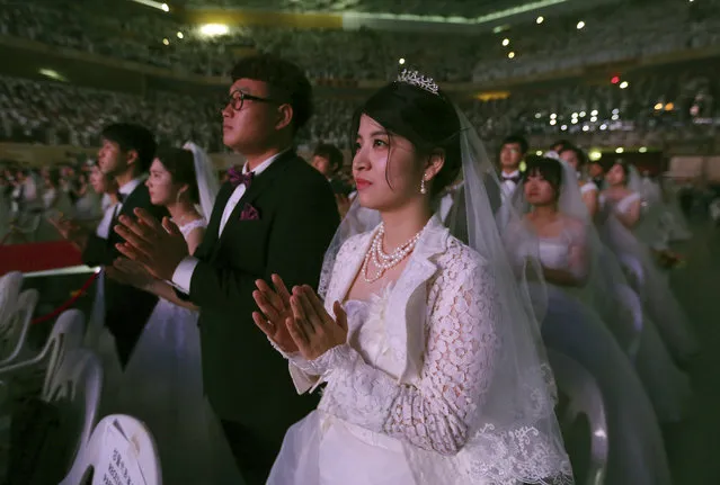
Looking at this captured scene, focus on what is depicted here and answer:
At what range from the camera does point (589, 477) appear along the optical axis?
3.17 ft

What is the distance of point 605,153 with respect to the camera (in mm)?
2668

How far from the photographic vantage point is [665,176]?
2.52 metres

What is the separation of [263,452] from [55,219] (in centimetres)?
97

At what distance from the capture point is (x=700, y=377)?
2576 millimetres

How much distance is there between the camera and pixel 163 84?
2.67 m

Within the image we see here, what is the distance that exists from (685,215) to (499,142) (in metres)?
1.17

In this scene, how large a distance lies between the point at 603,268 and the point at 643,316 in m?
0.51

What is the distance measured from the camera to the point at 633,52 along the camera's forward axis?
227cm

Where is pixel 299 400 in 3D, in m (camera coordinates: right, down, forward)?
(-0.14, 0.35, 1.16)

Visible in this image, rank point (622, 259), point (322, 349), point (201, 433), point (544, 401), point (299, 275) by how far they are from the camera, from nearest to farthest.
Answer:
point (322, 349) → point (544, 401) → point (299, 275) → point (201, 433) → point (622, 259)

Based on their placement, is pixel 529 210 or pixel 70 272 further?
pixel 70 272

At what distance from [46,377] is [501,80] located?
2.09 m

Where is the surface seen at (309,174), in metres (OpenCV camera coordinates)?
(-0.11, -0.14, 1.11)

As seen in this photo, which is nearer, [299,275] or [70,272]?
[299,275]

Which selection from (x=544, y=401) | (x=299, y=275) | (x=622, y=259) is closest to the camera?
(x=544, y=401)

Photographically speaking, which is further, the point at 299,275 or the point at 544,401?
the point at 299,275

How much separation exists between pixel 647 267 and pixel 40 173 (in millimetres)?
3161

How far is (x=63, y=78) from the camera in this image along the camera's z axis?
2.52 metres

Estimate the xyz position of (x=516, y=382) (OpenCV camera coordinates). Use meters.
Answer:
(0.23, 0.20, 0.76)

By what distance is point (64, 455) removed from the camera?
118 centimetres

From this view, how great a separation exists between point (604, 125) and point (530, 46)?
1.76 feet

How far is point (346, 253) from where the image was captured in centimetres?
90
